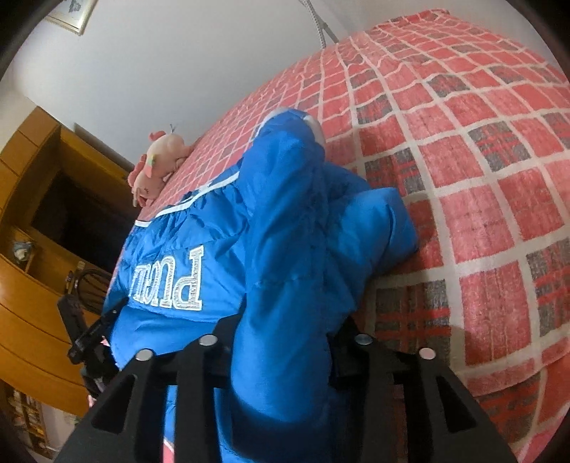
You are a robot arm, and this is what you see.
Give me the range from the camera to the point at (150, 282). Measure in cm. 20.0cm
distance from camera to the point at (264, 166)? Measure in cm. 11.4cm
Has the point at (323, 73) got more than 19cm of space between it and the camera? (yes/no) yes
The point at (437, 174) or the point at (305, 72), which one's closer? the point at (437, 174)
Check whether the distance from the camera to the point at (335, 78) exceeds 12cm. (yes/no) yes
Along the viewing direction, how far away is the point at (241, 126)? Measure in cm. 42.4cm
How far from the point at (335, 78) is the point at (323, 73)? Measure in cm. 6.6cm
